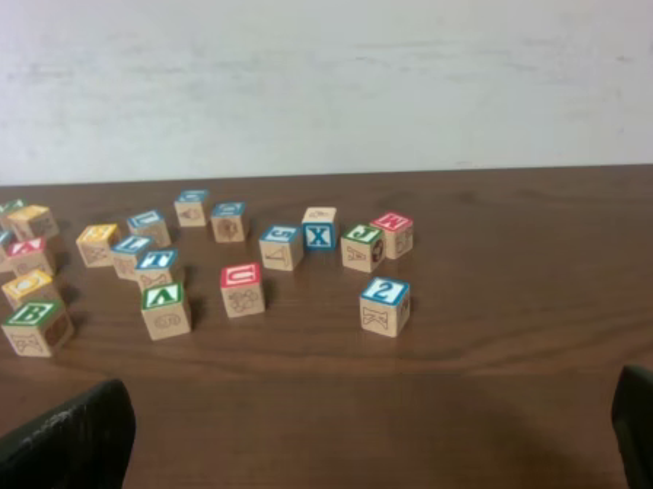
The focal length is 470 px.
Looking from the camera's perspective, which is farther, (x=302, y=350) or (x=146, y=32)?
(x=146, y=32)

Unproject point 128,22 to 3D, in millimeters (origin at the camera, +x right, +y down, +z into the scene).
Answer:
(-223, -253, 552)

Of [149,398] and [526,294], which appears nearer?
[149,398]

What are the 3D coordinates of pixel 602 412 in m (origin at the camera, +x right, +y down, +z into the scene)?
(0.168, 0.103, 0.274)

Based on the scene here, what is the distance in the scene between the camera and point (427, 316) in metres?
0.365

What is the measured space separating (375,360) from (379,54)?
367 mm

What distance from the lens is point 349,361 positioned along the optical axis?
0.334 m

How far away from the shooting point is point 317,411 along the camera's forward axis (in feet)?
0.983

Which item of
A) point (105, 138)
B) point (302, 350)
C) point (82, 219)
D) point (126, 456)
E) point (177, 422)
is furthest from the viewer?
point (105, 138)

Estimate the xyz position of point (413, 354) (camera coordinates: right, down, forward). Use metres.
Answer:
(0.062, 0.078, 0.333)

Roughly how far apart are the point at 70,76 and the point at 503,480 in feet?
2.052

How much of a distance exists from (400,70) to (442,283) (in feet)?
0.913

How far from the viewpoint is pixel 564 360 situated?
0.312 metres

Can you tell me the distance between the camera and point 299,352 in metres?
0.346

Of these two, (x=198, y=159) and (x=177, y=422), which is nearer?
(x=177, y=422)

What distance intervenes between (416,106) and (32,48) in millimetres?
458

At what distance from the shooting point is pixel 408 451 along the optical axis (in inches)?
10.55

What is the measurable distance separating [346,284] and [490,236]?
0.158 meters

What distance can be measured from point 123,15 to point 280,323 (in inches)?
16.25

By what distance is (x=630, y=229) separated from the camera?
1.460ft

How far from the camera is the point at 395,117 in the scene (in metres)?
0.575

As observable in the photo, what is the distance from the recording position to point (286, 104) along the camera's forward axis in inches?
22.88

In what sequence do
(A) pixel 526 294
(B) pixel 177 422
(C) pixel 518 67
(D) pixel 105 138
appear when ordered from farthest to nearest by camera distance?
(D) pixel 105 138 → (C) pixel 518 67 → (A) pixel 526 294 → (B) pixel 177 422
